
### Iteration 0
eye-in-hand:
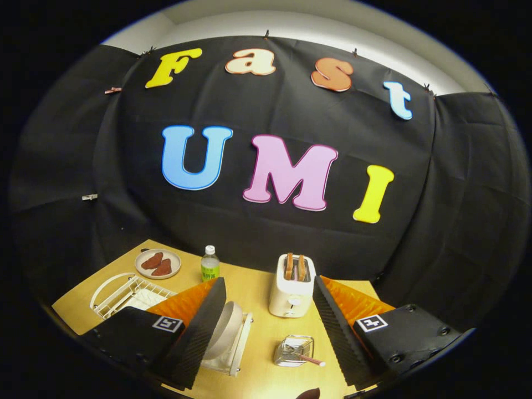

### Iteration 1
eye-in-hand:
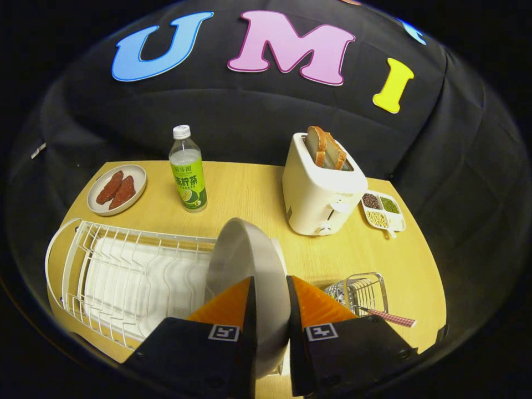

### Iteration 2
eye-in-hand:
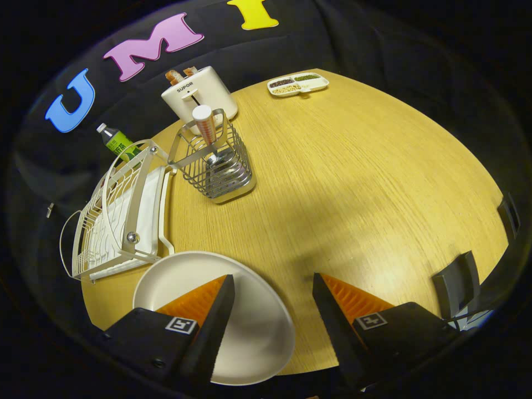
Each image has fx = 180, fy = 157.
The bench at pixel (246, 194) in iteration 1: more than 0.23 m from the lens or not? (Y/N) Y.
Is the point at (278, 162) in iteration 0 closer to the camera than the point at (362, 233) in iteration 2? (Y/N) N.
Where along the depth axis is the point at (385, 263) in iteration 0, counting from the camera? 0.812 m.
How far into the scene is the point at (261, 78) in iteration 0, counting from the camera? 0.623 m.
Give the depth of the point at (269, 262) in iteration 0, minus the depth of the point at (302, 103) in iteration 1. 0.314 m.
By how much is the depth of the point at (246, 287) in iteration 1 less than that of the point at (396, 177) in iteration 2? 0.058 m.
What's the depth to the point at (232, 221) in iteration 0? 0.738 m.
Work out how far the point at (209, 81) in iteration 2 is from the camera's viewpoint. 0.271 m.
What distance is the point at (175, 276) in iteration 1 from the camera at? 0.255 m.
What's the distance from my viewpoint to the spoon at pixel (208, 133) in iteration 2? 0.136 m.
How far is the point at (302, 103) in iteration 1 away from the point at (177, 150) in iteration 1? 0.399 m.
